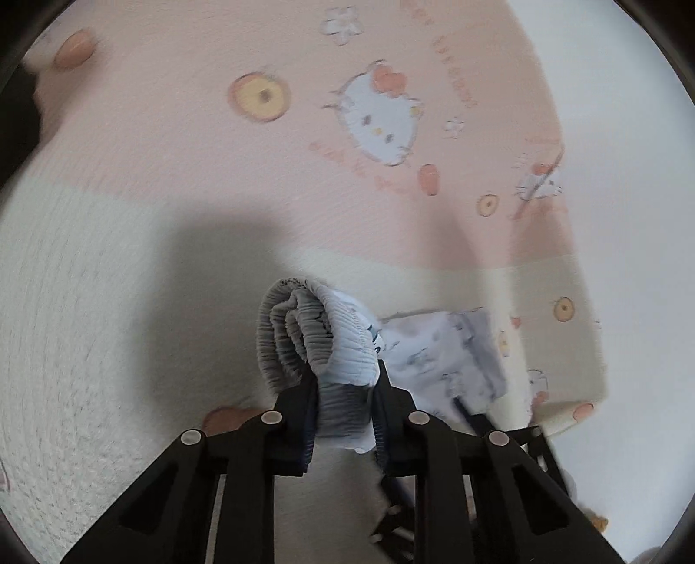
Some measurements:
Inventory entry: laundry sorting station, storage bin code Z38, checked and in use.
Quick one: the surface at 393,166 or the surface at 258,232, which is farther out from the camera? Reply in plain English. The surface at 393,166, it's more distant.
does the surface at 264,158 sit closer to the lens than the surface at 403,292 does Yes.
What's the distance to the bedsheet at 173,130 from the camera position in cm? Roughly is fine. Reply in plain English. That's 16 centimeters.
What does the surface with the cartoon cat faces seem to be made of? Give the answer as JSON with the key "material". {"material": "fabric"}
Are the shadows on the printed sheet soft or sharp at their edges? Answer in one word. Soft
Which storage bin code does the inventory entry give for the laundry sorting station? The storage bin code given is Z38.
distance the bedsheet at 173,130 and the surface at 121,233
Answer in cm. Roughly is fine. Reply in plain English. approx 11 centimeters
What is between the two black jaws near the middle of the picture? It is a rolled-up piece of grey ribbed cloth.
